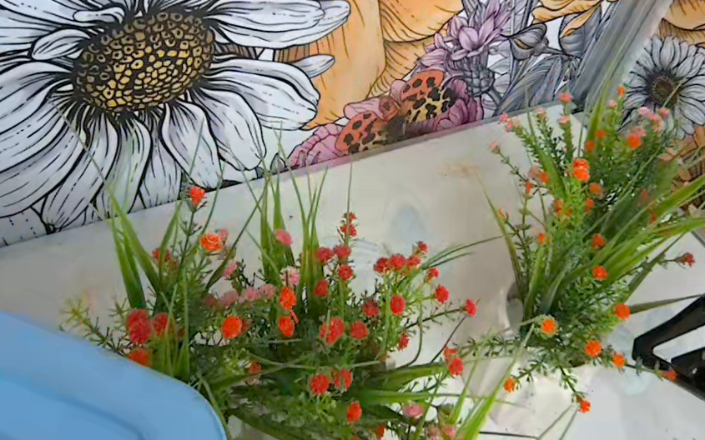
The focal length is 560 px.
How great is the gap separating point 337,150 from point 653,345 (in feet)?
1.152

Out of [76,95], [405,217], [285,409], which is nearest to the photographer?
[285,409]

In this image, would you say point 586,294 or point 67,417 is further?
point 586,294

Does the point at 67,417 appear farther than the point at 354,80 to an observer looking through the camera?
No

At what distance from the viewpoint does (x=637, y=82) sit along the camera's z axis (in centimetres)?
70.9

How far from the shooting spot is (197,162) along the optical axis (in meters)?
0.522

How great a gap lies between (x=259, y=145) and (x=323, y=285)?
27.6 cm

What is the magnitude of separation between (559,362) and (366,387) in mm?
143

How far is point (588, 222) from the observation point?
390 millimetres

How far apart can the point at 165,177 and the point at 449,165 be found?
29.3 centimetres

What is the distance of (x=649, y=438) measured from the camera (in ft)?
1.498

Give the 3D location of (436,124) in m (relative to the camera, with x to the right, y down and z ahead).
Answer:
(0.102, -0.109, 0.660)

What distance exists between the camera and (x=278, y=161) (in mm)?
572

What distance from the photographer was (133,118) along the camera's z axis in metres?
0.460

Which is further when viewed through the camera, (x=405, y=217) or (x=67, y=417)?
(x=405, y=217)

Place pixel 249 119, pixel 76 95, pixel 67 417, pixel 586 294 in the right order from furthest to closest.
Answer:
pixel 249 119 > pixel 76 95 > pixel 586 294 > pixel 67 417

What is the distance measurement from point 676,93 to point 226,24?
549mm

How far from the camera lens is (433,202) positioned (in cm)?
57.5

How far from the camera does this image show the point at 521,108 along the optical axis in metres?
0.730

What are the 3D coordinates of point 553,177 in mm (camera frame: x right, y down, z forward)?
(156, -32, 424)

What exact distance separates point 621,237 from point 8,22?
1.377 ft

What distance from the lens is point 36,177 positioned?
0.454 metres

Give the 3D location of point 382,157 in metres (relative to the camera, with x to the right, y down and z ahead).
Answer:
(0.033, -0.065, 0.600)
